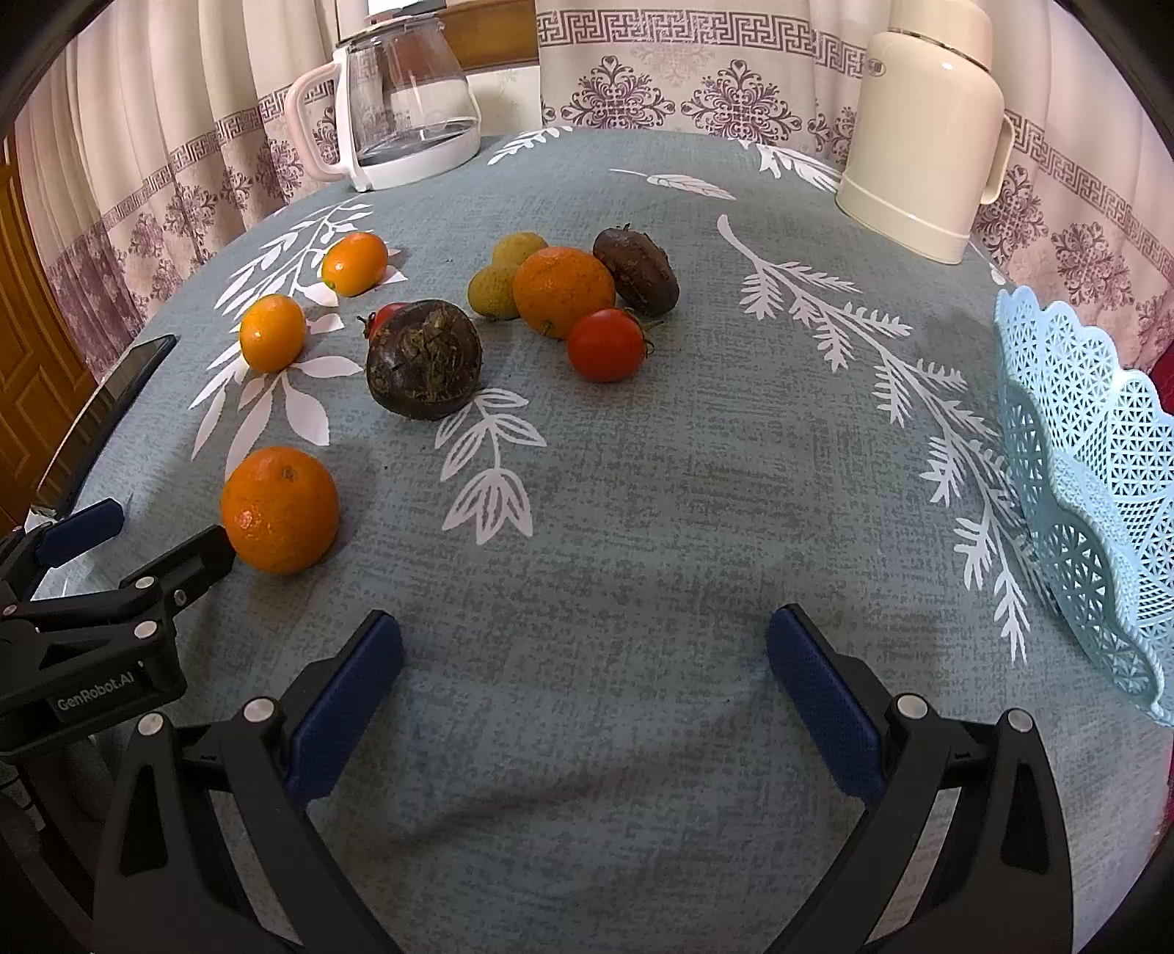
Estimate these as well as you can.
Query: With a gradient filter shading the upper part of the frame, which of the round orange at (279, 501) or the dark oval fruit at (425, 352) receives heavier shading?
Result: the dark oval fruit
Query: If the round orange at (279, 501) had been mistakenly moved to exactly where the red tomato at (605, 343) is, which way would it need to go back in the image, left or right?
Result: left
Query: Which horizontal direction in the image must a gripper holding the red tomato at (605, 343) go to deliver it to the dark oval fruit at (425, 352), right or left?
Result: left
